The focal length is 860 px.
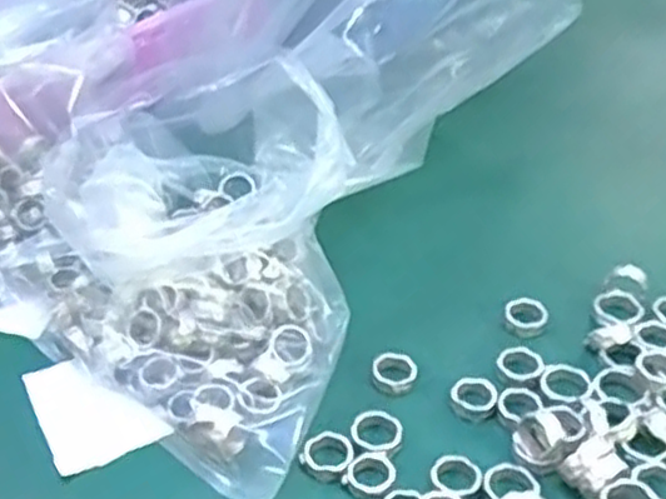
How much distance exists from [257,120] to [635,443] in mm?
289

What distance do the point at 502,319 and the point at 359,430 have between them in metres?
0.107

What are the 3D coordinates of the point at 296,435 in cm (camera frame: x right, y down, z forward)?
(-1.6, 8.1, 37.4)

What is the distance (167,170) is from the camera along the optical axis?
1.638 ft

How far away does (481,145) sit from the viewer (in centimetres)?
56.2

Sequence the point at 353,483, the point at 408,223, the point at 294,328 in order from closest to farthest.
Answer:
the point at 353,483
the point at 294,328
the point at 408,223

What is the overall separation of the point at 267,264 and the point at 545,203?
7.42 inches

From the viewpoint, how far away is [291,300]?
427 mm

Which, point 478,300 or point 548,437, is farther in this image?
point 478,300

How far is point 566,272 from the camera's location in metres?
0.492

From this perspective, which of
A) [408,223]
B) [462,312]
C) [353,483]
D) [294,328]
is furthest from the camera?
[408,223]

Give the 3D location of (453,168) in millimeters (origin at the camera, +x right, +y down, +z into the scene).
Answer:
(74, -50, 548)

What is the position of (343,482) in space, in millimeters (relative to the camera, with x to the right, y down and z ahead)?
(4, 99, 370)

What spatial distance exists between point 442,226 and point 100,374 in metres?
0.220

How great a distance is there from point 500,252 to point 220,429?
0.208m

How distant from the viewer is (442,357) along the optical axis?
43.2 centimetres

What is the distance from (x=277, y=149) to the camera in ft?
1.701

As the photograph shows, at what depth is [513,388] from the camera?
0.410 meters

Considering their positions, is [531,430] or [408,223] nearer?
[531,430]

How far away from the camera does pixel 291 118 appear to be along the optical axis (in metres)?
0.552

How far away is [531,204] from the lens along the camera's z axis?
53.0 centimetres

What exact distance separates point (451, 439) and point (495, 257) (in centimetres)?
13.9

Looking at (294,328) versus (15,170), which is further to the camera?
(15,170)
